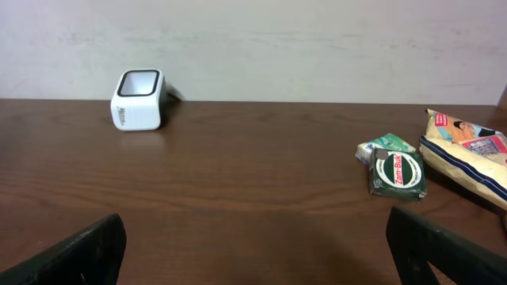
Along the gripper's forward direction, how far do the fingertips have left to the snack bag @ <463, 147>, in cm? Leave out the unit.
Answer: 21.5
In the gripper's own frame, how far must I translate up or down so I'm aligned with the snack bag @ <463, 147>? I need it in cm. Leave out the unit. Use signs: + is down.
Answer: 6.7
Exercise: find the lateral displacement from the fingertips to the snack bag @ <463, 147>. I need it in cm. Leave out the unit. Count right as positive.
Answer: 26.3
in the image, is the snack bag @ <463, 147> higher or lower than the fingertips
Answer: higher
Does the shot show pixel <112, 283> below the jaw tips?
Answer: yes
